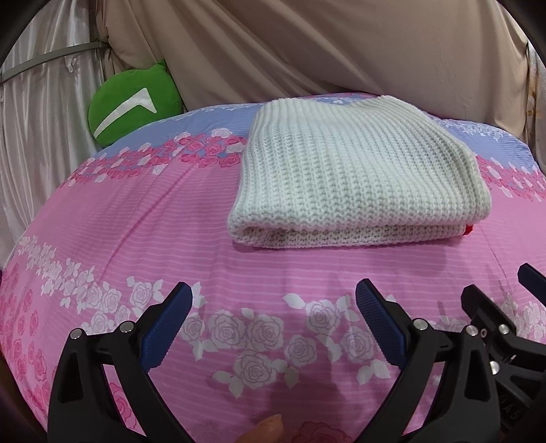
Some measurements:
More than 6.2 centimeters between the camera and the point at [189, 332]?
yep
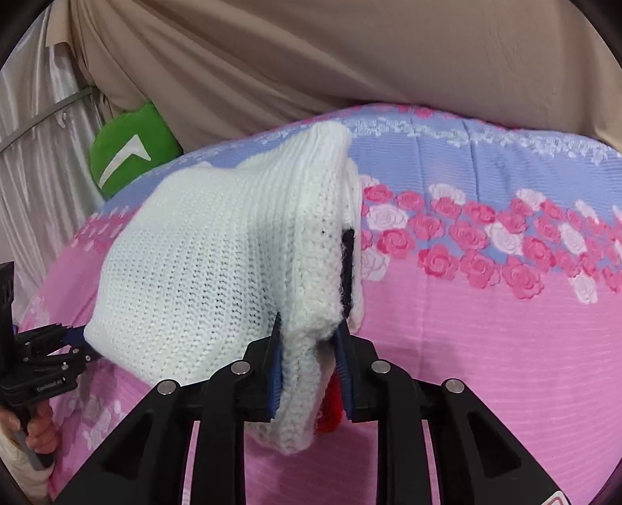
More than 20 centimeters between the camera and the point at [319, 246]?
nope
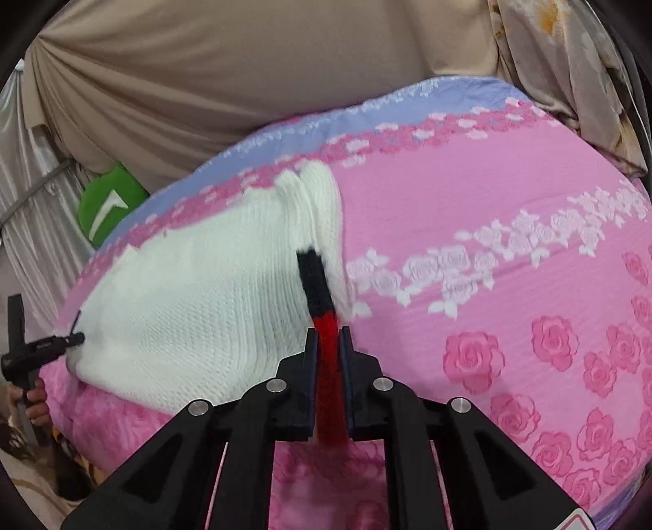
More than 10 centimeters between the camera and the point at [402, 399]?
nope
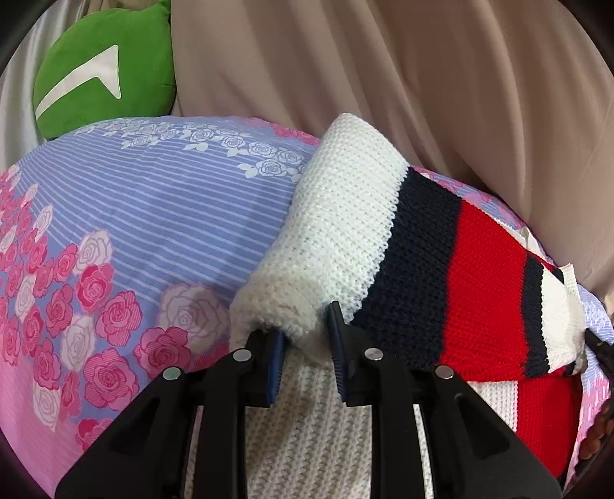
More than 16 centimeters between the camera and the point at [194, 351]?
nope
